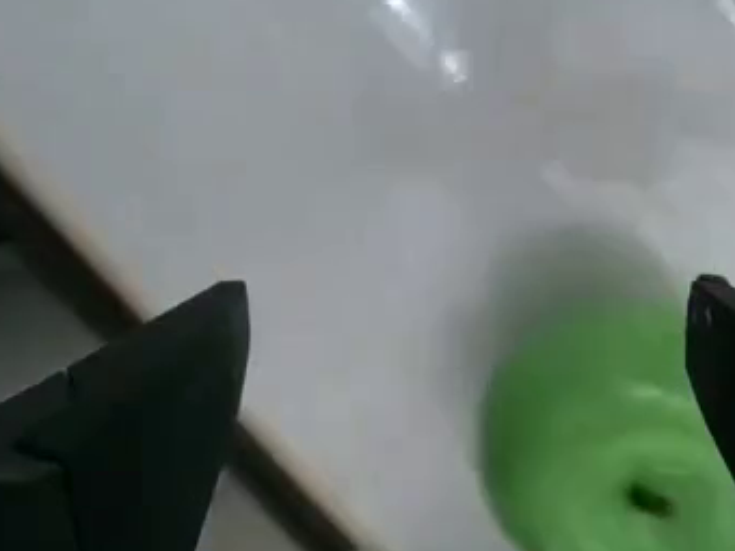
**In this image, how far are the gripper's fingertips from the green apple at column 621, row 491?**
0.093 meters.

